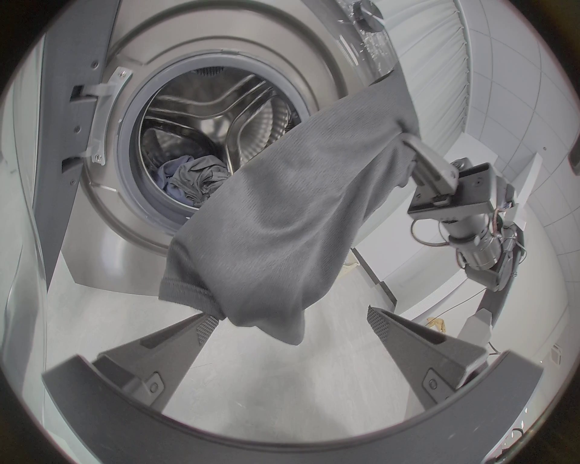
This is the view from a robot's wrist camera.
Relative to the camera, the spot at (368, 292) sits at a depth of 1715 millimeters.
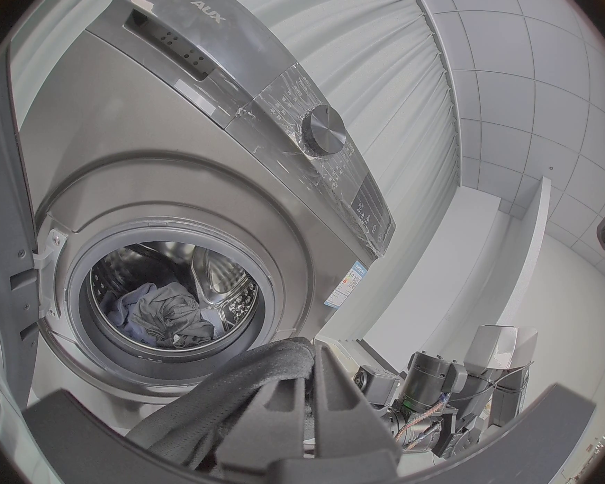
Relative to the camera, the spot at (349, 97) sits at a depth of 737 millimeters.
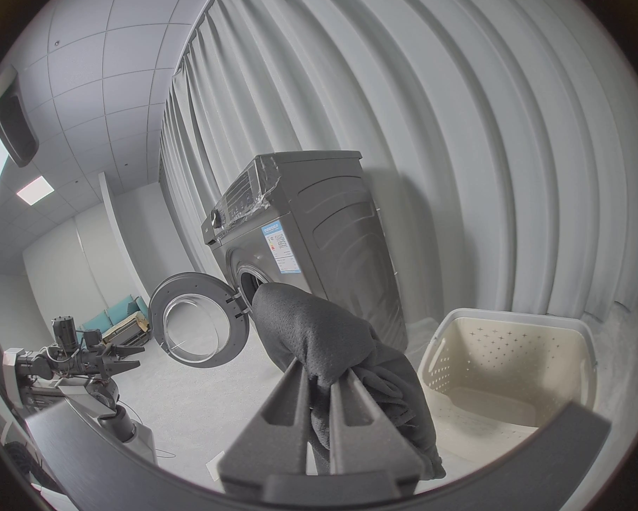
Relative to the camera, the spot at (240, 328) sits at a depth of 727 millimeters.
